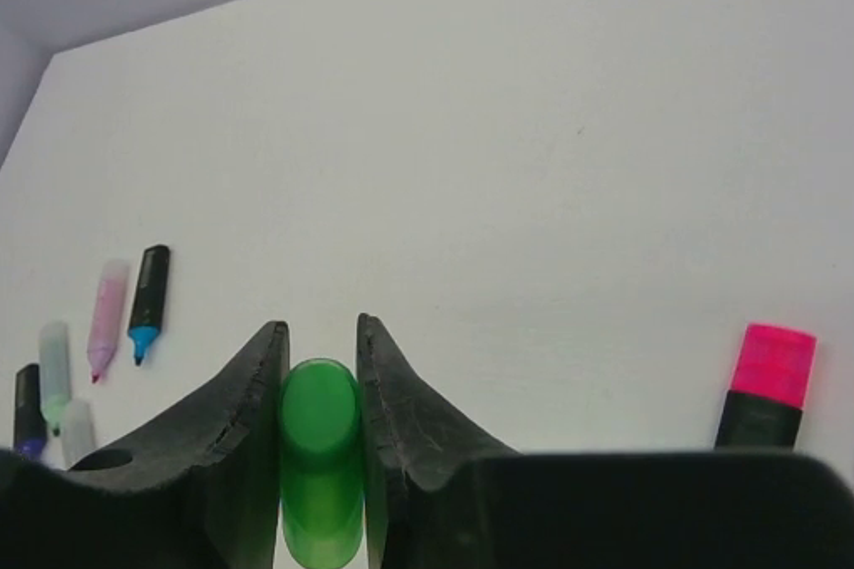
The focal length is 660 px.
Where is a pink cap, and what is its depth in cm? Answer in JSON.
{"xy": [776, 355], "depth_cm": 27.2}
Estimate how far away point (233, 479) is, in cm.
6.9
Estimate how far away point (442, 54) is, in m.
0.467
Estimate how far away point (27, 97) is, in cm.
80.3
